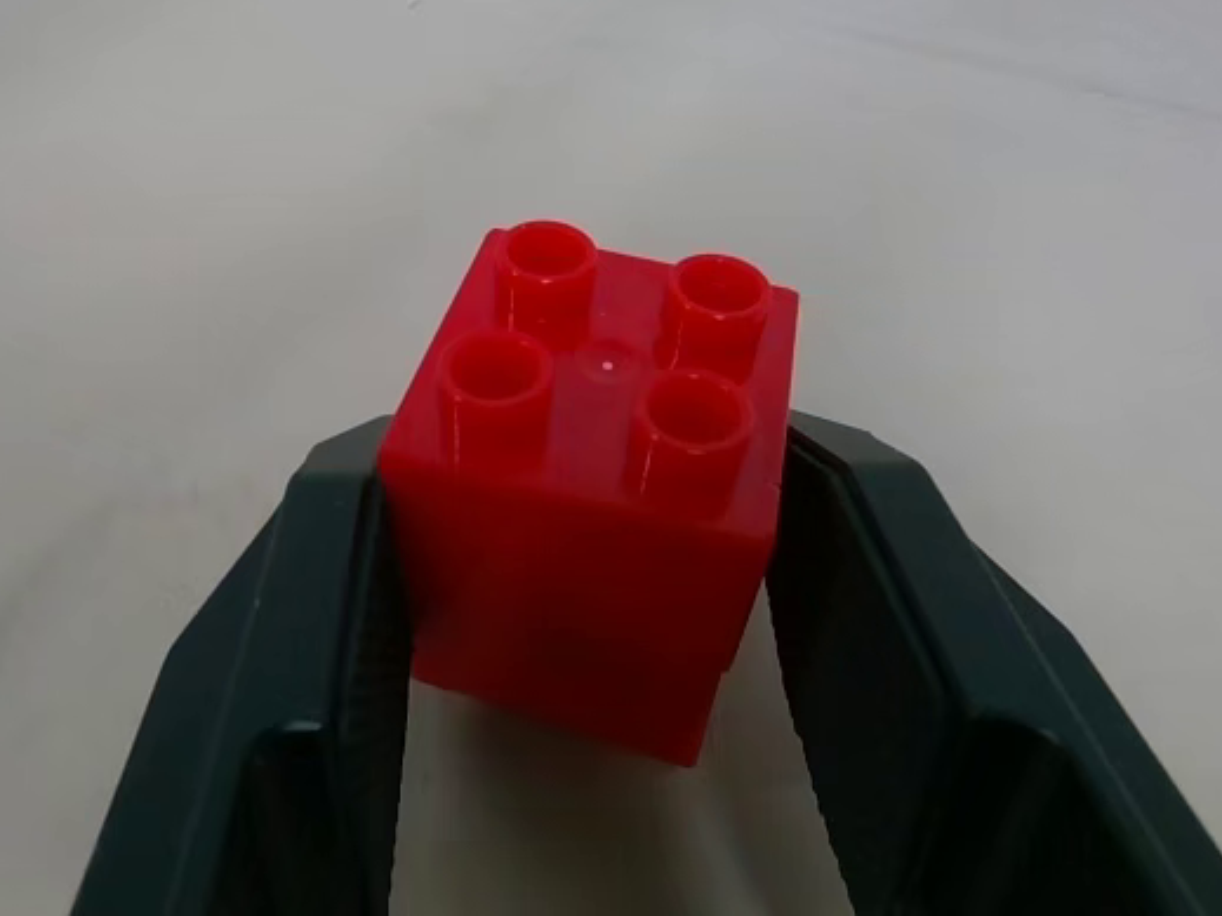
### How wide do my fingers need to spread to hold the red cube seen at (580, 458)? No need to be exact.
Close to 3 cm.

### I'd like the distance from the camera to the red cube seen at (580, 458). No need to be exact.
Maybe 7 cm.

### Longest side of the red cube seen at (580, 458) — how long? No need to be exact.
Looks like 5 cm.

